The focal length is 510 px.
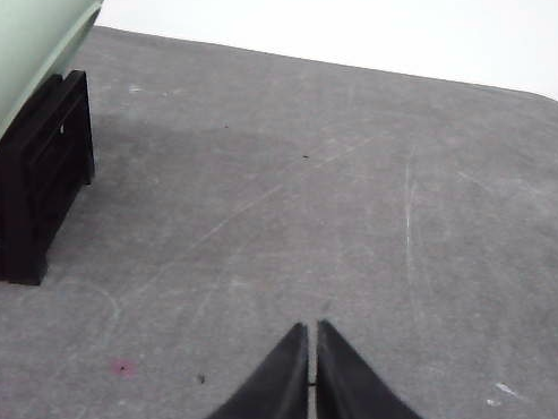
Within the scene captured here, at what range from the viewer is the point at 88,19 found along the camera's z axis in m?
0.260

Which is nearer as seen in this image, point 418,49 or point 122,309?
point 122,309

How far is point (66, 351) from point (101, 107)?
0.287 metres

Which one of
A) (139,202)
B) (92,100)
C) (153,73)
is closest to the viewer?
(139,202)

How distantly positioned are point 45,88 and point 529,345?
1.025ft

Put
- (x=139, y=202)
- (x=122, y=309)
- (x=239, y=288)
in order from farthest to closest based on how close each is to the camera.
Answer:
(x=139, y=202)
(x=239, y=288)
(x=122, y=309)

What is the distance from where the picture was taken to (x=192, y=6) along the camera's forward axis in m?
0.662

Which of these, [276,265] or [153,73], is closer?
[276,265]

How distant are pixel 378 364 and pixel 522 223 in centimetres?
21.5

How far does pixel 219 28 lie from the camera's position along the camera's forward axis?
67.5 centimetres

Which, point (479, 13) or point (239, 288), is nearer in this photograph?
point (239, 288)

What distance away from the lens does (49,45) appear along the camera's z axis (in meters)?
0.226

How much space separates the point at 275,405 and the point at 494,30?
688 millimetres

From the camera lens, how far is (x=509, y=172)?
0.485m

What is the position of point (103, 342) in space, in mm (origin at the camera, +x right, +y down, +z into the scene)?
(-86, 65, 258)

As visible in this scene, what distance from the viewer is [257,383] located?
0.301 ft

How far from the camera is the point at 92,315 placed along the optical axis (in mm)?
272

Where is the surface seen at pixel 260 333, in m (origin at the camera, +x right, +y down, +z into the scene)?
(-0.010, 0.066, 0.274)

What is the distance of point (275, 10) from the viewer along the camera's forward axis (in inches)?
25.96

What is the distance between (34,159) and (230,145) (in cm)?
20.6

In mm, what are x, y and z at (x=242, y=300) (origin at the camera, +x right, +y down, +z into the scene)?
(-21, 52, 294)

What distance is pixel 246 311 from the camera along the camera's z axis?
0.287 metres

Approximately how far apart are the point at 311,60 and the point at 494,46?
240 mm
